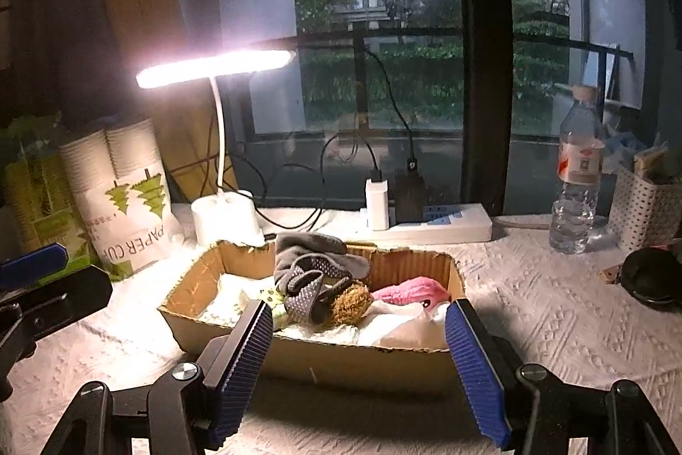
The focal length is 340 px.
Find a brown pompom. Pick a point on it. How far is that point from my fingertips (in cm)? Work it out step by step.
Where the fingertips would meet: at (361, 308), depth ≈ 12.9 cm
Brown pompom: at (352, 303), depth ≈ 27.6 cm
Ahead = object depth - fingertip depth = 27.6 - 12.9 = 14.7 cm
Right of the fingertips ≈ -0.6 cm
Down from the fingertips ≈ 3.7 cm
Total distance = √(ahead² + right² + down²) = √(14.7² + (-0.6)² + 3.7²) = 15.2 cm
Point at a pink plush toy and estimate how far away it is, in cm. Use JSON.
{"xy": [423, 291], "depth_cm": 28.6}
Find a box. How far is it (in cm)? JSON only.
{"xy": [322, 363], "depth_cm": 23.9}
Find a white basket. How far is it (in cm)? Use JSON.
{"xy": [645, 210], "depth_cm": 33.4}
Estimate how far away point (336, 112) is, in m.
0.59
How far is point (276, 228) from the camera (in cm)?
51.4
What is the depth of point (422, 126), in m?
0.58
